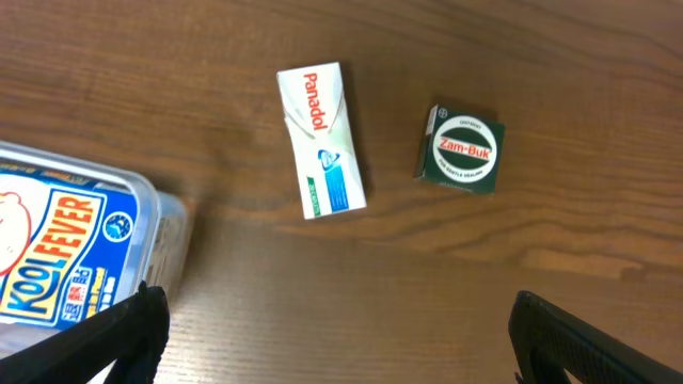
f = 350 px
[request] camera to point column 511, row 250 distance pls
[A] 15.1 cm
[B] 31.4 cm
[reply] B
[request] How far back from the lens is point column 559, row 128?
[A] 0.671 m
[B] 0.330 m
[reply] B
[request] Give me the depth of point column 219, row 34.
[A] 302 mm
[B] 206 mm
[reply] A
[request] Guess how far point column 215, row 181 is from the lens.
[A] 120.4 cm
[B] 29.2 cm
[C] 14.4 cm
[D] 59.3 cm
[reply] B
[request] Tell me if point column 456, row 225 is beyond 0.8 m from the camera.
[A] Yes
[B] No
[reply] B
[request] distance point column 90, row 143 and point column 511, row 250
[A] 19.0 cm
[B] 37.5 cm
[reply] B
